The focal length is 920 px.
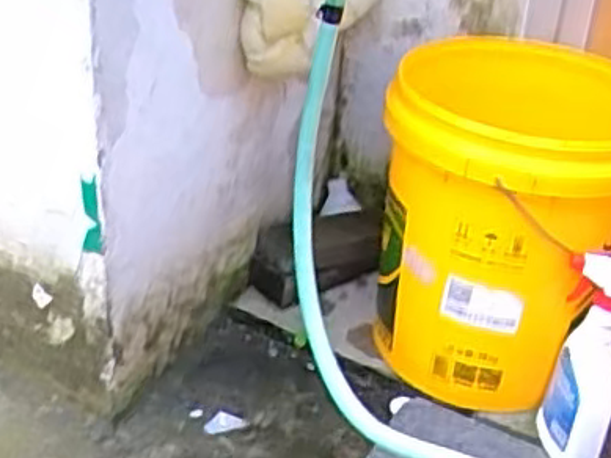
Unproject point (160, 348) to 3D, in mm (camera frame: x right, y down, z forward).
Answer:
(-175, 145, 1111)

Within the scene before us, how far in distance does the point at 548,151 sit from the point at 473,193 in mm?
87

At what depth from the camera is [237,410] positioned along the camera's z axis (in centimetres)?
112.9

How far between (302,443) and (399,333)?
182 millimetres

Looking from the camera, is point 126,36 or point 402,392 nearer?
point 126,36

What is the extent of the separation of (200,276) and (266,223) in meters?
0.162

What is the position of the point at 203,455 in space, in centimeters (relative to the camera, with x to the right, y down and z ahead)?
(-11.7, 26.0, 106.4)

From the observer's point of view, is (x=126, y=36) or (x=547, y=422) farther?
(x=547, y=422)

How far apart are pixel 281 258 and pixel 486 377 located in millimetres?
308

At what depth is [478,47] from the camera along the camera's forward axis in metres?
1.079

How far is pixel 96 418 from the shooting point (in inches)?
41.79

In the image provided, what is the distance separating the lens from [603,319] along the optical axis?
3.300 feet

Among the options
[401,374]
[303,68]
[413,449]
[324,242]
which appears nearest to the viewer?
[413,449]

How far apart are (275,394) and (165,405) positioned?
0.136 meters

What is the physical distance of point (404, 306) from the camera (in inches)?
44.33

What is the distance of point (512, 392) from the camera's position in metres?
1.094

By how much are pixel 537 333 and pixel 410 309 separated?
153mm

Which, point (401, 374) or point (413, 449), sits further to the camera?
point (401, 374)

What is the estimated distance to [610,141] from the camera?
0.930m

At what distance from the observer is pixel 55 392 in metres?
1.081

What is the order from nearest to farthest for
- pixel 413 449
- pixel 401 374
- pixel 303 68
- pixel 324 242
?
1. pixel 413 449
2. pixel 303 68
3. pixel 401 374
4. pixel 324 242

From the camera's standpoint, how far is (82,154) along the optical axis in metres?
0.900

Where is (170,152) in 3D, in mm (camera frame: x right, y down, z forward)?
(-147, -83, 995)
